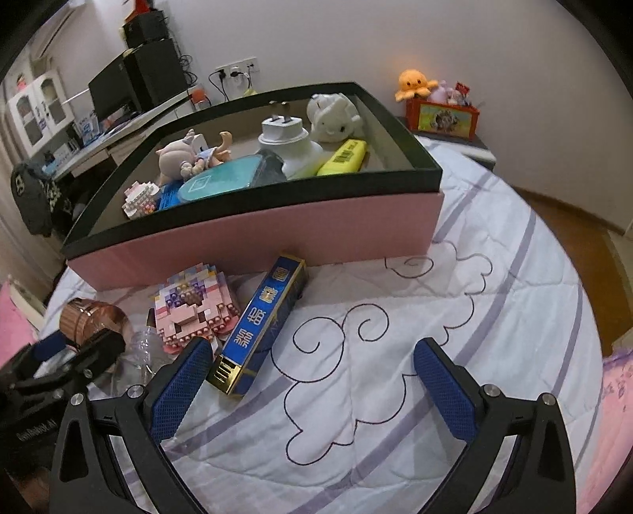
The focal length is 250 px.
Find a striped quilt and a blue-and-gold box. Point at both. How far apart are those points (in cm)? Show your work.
Striped quilt: at (396, 356), depth ≈ 10.9 cm
Blue-and-gold box: at (263, 324), depth ≈ 11.3 cm
Gap across the image ≈ 6.6 cm
Depth gap = 11.3 - 10.9 = 0.4 cm
Total distance = √(gap across the image² + depth gap²) = √(6.6² + 0.4²) = 6.6 cm
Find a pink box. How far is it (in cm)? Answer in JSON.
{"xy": [277, 233], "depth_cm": 12.5}
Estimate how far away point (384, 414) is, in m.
0.094
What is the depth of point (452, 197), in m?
0.166
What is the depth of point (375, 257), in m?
0.143
